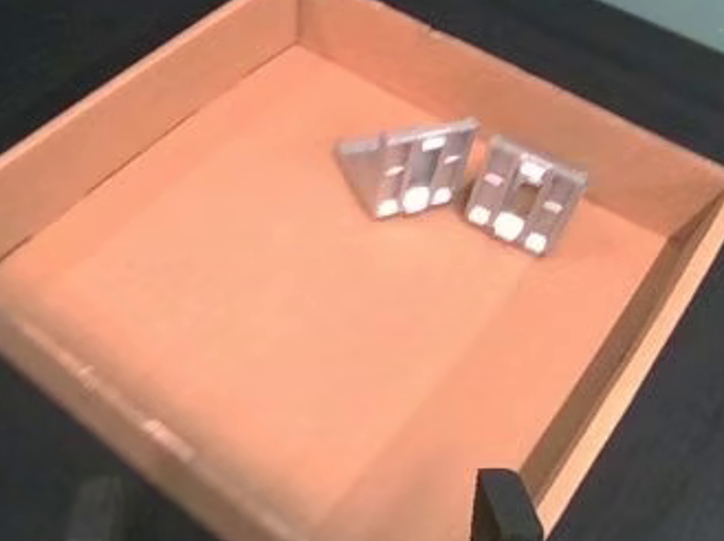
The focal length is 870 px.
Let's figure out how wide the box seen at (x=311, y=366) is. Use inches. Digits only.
7.9
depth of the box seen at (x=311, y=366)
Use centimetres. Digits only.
28.7
